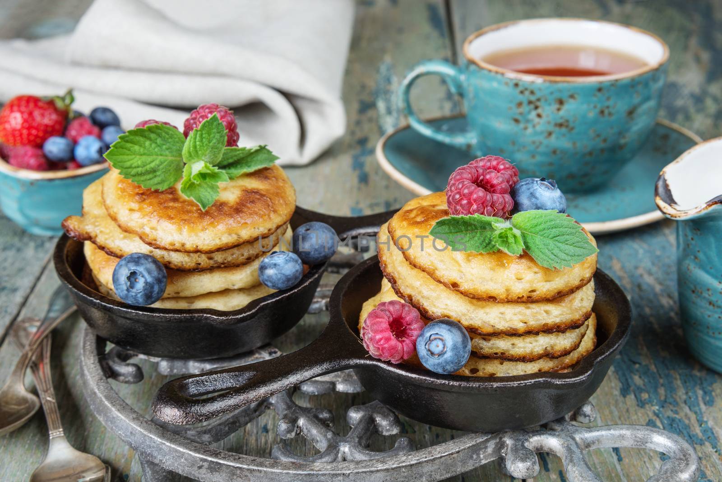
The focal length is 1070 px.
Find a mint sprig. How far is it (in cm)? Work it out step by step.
Location: (186, 159)
Opposite edges: (104, 154), (272, 163)
Apparent size = sqrt((272 - 104)^2 + (163 - 154)^2) = 168 px
Real size: about 6.3 cm
Distance = focal length * real size / apparent size = 1070 * 6.3 / 168 = 40.1 cm
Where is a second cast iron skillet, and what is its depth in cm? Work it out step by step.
Location: (401, 379)
Opposite edges: (159, 390), (611, 364)
Apparent size = sqrt((611 - 159)^2 + (390 - 364)^2) = 453 px
Real size: about 14.9 cm
Distance = focal length * real size / apparent size = 1070 * 14.9 / 453 = 35.2 cm
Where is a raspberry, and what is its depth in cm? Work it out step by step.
Location: (482, 187)
Opposite edges: (446, 202), (518, 173)
Apparent size = sqrt((518 - 446)^2 + (202 - 173)^2) = 78 px
Real size: about 2.6 cm
Distance = focal length * real size / apparent size = 1070 * 2.6 / 78 = 35.7 cm
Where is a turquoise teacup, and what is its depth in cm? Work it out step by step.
Location: (552, 104)
Opposite edges: (403, 100), (659, 102)
Apparent size = sqrt((659 - 403)^2 + (102 - 100)^2) = 256 px
Real size: about 12.2 cm
Distance = focal length * real size / apparent size = 1070 * 12.2 / 256 = 51.0 cm
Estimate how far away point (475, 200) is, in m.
0.357
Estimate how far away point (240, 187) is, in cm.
41.2
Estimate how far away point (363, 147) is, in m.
0.641
